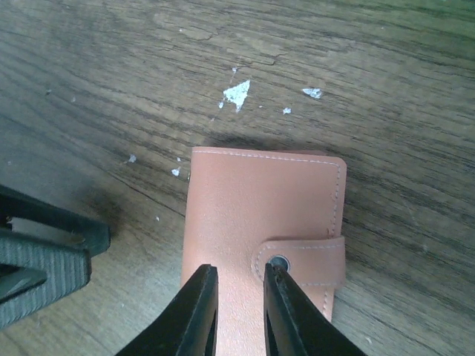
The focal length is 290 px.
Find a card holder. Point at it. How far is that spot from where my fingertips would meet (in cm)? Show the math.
Where the fingertips would meet: pixel (240, 282), depth ≈ 9.5 cm
Card holder: pixel (261, 207), depth ≈ 13.6 cm
Forward = object depth − fingertip depth = 13.6 − 9.5 = 4.1 cm
Right of the fingertips ≈ 1.0 cm
Down from the fingertips ≈ -2.1 cm
Total distance = √(forward² + right² + down²) = √(4.1² + 1.0² + (-2.1)²) = 4.7 cm
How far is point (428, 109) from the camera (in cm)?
13.7
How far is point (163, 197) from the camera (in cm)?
17.6
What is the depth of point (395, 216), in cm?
13.7
